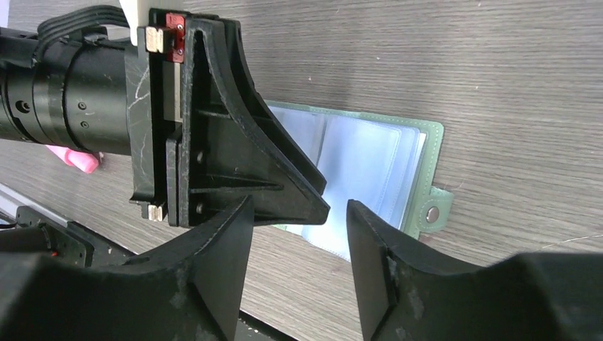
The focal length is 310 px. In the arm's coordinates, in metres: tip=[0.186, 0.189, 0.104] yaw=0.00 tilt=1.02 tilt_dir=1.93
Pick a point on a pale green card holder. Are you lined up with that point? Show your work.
Pale green card holder: pixel (430, 200)
Spot straight below the gripper: (319, 203)
Gap right in the picture ≈ 0.049 m
Gap up in the picture ≈ 0.001 m
Picture right, in the arm's axes = (cos(yaw), sin(yaw)) = (cos(0.00), sin(0.00)) = (1.000, 0.000)
Picture up, in the arm's axes = (-sin(yaw), cos(yaw)) = (0.000, 1.000)
Move = gap right · picture right + gap up · picture up = 0.049 · (1.000, 0.000) + 0.001 · (0.000, 1.000) = (0.049, 0.001) m
Goal = tip + move = (0.186, 0.189) + (0.049, 0.001) = (0.235, 0.190) m
Length of the move = √(0.049² + 0.001²) = 0.049 m
Lined up (within 0.02 m)? 0.049 ≥ 0.02, so no
